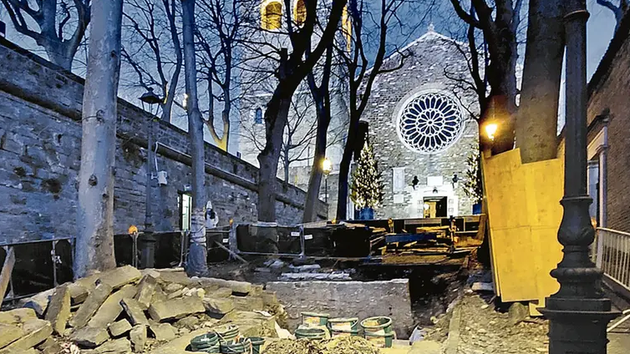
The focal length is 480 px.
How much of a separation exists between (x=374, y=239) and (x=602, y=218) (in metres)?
6.34

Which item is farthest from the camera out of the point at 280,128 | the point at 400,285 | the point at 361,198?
the point at 361,198

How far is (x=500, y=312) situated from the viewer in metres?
5.76

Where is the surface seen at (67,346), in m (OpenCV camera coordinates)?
(-2.82, 1.93, 5.41)

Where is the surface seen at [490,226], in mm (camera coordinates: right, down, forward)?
(2153, 609, 5837)

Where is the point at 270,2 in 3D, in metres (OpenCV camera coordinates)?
(-2.46, -9.60, 26.29)

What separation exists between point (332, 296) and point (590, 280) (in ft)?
19.3

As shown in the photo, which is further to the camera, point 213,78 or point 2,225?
point 213,78

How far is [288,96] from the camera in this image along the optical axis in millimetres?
12435

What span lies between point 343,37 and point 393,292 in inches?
676

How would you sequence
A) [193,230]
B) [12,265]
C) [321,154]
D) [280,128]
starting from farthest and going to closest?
[321,154]
[280,128]
[193,230]
[12,265]

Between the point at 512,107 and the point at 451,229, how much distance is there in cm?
679

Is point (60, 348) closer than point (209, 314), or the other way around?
point (60, 348)

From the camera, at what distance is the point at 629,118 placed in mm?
9252

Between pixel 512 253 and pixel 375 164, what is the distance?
27365 mm

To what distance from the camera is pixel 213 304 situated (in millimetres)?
6727

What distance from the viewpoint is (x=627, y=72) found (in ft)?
30.7

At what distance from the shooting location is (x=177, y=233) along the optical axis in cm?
1155

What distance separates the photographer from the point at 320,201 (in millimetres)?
33464

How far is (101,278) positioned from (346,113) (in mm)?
32466

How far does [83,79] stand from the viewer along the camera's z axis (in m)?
10.8

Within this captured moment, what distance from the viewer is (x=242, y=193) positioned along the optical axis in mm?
20596

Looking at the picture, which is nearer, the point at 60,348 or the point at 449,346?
the point at 449,346
